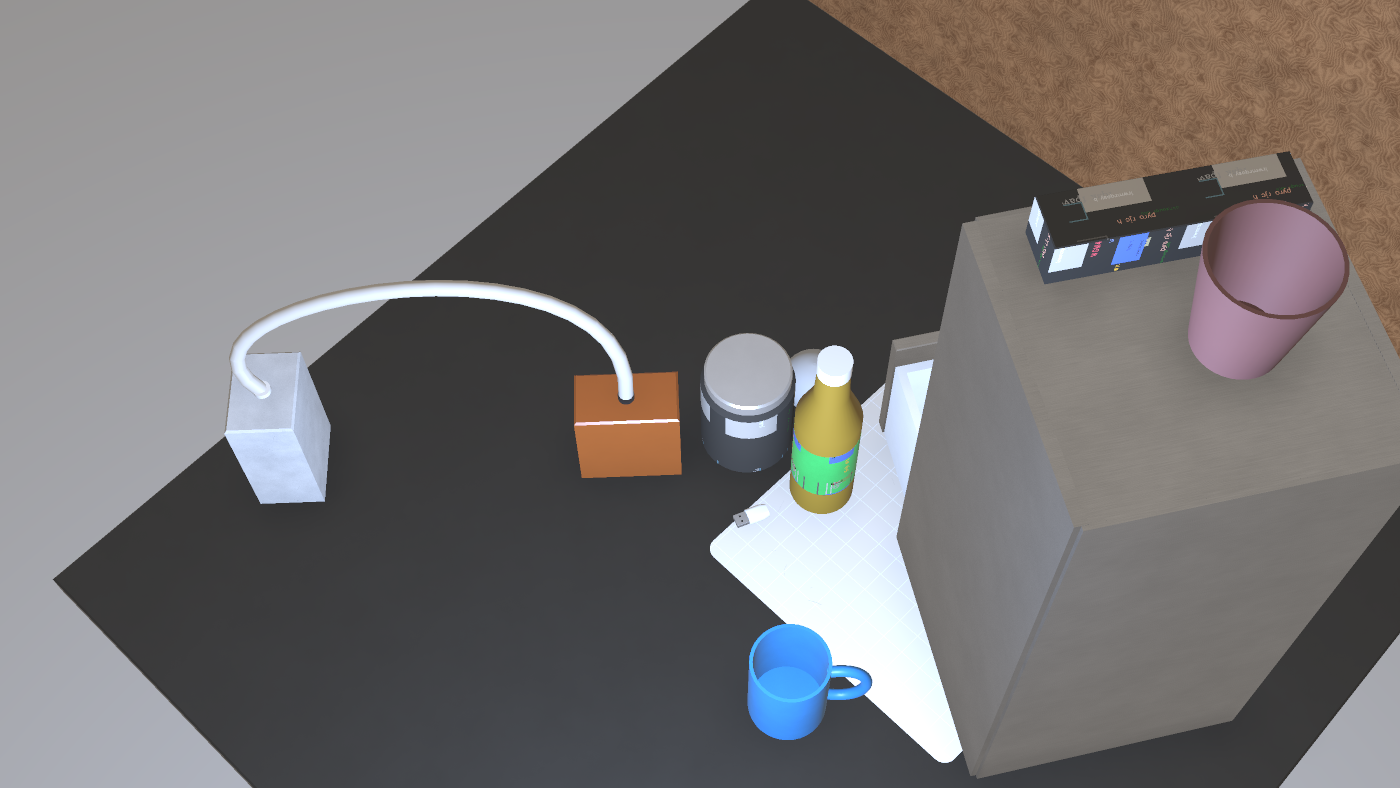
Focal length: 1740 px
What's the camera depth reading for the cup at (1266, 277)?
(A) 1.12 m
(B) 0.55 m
A
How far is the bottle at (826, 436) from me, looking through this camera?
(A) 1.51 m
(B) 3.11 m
A
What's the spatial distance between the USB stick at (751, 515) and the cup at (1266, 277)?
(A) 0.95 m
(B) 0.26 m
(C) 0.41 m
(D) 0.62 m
D
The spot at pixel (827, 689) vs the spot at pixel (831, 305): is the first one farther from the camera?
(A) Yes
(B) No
B
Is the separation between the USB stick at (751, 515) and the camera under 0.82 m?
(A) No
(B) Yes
A
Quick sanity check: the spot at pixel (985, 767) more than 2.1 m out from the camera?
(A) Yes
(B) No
B
